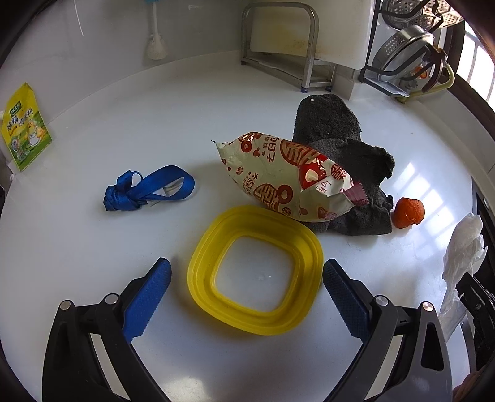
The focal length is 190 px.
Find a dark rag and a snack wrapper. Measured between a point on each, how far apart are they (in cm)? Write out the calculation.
Dark rag: at (325, 126), depth ≈ 10.4 cm
Snack wrapper: at (289, 176), depth ≈ 10.4 cm
Difference in the image plane ≈ 4.2 cm
Depth difference = 10.4 - 10.4 = 0.0 cm
Straight-line distance = sqrt(difference in the image plane^2 + depth difference^2) = sqrt(4.2^2 + 0.0^2) = 4.2 cm
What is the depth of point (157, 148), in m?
0.182
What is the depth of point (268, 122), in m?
0.211
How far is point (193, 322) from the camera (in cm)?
9.6
